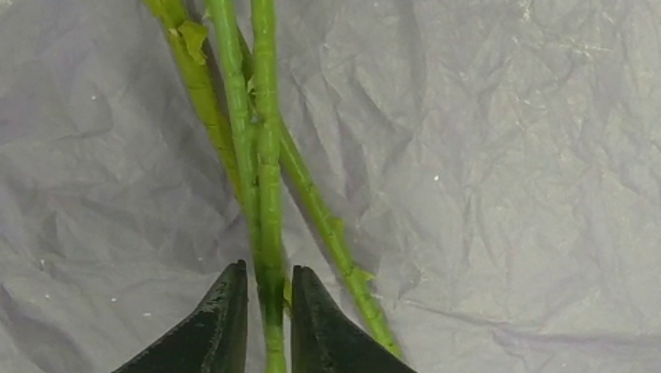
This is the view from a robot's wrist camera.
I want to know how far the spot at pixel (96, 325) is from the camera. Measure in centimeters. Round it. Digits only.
15
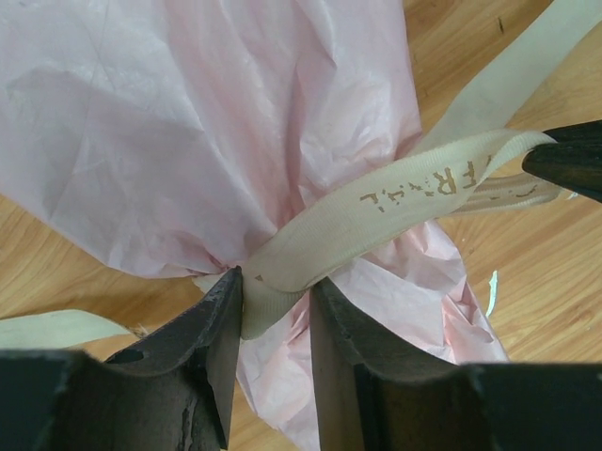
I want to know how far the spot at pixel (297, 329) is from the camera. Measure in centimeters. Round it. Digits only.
18
